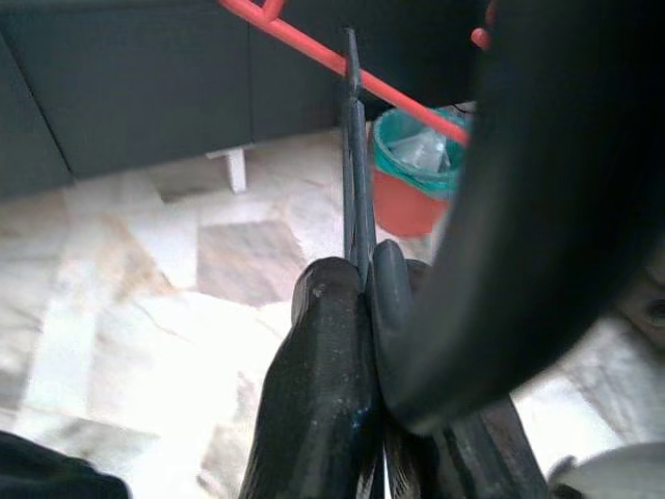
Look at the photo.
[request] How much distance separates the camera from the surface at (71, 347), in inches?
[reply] About 33.8 inches.
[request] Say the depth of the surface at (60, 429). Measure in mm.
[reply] About 770 millimetres.
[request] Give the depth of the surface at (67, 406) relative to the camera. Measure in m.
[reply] About 0.794 metres.
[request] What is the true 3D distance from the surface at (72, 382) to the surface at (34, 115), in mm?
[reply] About 496 millimetres.
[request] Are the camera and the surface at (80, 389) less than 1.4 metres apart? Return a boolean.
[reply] True
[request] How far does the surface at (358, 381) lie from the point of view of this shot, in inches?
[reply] About 2.5 inches.
